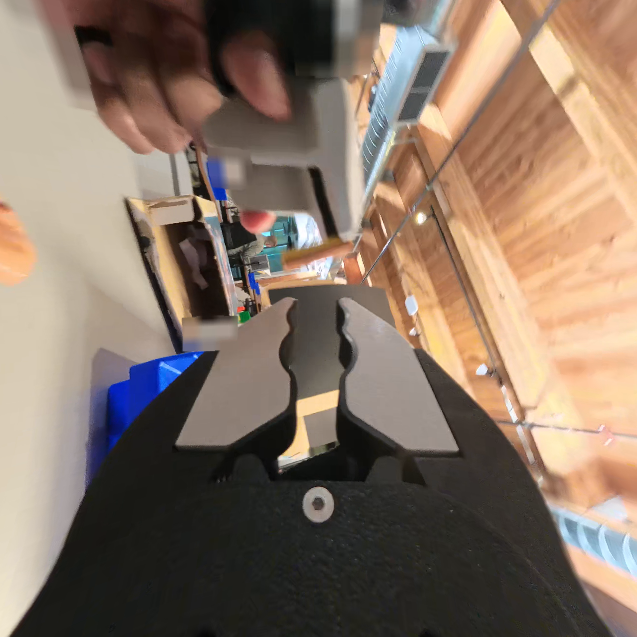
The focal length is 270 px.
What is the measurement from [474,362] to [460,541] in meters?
3.98

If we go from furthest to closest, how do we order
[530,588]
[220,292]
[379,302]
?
[379,302], [220,292], [530,588]

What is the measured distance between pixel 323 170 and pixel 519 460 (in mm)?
113

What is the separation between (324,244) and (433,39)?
9.955 ft

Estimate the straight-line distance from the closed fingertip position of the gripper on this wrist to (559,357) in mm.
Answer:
3157

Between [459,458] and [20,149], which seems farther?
[20,149]

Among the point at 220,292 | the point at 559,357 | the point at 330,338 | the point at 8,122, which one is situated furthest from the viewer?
the point at 559,357

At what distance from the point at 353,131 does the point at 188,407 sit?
11.3 centimetres

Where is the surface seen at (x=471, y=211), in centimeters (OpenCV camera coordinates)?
(159.8, -111.3, 278.8)

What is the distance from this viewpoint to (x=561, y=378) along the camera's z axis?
7.949 ft

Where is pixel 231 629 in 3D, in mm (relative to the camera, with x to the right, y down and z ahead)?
(-12, 43, 37)

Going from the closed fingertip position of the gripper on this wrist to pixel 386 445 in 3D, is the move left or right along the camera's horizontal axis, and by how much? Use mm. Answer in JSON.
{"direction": "right", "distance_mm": 17}

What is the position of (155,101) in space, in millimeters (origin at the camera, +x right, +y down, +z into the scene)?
(-74, -98, 121)

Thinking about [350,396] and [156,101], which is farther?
[156,101]

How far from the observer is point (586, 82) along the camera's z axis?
5.183ft

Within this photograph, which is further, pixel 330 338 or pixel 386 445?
pixel 330 338

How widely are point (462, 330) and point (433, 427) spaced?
155.21 inches

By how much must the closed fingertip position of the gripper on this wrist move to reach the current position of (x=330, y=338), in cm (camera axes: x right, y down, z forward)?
(3.4, 6.2, 56.9)

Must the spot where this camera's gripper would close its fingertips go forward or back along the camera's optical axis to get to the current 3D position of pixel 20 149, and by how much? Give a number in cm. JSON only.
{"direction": "forward", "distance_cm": 5.1}

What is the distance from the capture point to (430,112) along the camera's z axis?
10.091 feet

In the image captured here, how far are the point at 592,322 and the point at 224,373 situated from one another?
2972 millimetres

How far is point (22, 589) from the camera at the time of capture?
0.452 feet

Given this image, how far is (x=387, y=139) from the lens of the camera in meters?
2.94

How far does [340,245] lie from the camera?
0.399 feet

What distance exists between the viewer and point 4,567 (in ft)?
0.43

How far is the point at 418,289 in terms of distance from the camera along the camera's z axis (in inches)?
151.80

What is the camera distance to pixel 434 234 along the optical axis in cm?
366.3
